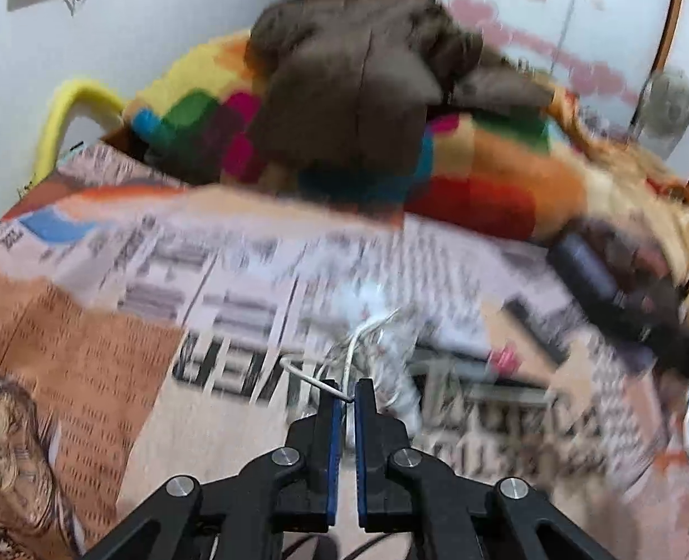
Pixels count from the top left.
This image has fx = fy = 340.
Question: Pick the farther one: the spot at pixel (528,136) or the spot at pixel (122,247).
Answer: The spot at pixel (528,136).

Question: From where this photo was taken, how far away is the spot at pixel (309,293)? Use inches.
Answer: Around 10.3 in.

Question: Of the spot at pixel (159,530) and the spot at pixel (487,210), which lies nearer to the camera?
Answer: The spot at pixel (159,530).

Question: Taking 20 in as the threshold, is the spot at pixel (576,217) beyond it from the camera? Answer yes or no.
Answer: No.

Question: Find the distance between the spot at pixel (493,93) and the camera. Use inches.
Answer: Around 15.6 in.

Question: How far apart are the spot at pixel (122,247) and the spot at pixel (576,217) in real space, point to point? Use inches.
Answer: Around 20.8 in.

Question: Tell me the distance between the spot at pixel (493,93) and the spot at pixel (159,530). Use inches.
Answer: Around 20.9 in.

